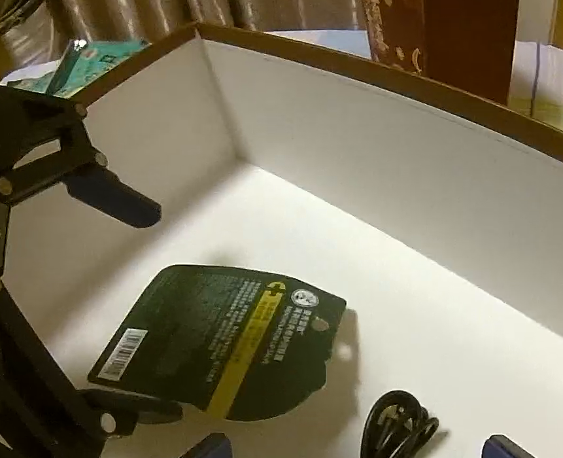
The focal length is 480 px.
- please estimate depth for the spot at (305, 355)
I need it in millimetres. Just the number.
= 222
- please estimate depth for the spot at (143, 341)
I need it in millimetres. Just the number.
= 241
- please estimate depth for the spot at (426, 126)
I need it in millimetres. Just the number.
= 199
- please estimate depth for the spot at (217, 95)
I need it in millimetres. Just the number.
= 337
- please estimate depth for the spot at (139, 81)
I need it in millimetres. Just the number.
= 294
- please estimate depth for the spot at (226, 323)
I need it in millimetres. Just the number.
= 236
